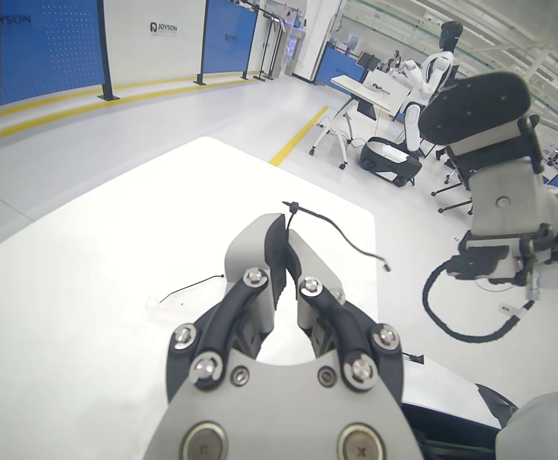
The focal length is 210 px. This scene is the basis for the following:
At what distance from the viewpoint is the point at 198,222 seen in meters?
0.414

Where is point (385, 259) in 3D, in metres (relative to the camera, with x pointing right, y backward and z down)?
(0.772, -1.570, 0.219)

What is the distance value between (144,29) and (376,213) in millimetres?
2902

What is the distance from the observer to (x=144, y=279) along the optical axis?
1.010ft

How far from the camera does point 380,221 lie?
188.3cm

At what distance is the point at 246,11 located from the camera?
2.889 metres

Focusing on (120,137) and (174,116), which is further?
(174,116)

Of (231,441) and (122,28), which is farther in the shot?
(122,28)

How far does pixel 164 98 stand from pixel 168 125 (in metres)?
0.674

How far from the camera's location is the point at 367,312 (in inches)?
15.45

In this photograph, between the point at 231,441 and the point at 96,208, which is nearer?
the point at 231,441

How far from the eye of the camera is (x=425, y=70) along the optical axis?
1.866 metres

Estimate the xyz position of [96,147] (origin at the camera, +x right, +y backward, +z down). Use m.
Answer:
(-1.371, -1.446, -0.605)

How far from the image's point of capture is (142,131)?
1752 millimetres

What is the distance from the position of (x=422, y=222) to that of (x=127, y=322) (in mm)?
2423

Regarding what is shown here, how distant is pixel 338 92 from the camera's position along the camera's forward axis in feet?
16.730

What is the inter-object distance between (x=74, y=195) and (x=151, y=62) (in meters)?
1.939
